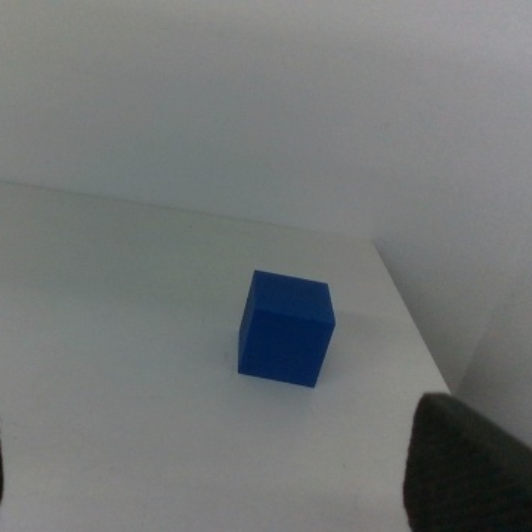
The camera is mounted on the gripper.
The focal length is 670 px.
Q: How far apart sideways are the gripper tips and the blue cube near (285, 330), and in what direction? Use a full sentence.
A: Measured sideways from the fingers, the position of the blue cube near (285, 330) is 0.061 meters to the right.
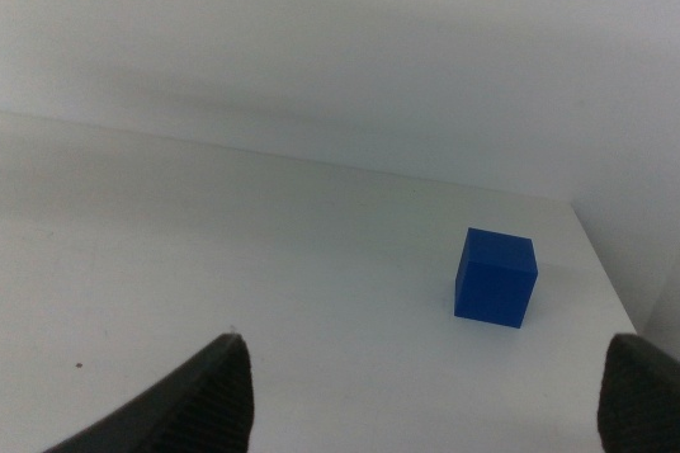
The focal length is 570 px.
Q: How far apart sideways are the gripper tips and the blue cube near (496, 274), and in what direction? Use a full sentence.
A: Measured sideways from the fingers, the position of the blue cube near (496, 274) is 0.061 meters to the right.
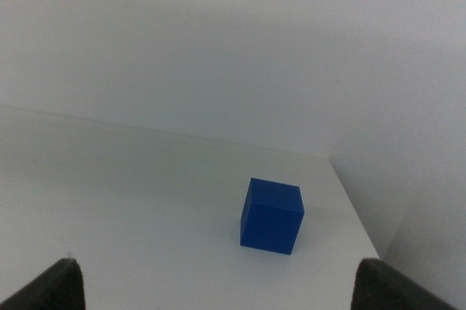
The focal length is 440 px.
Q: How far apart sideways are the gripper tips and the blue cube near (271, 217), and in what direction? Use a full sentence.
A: Measured sideways from the fingers, the position of the blue cube near (271, 217) is 0.061 meters to the right.
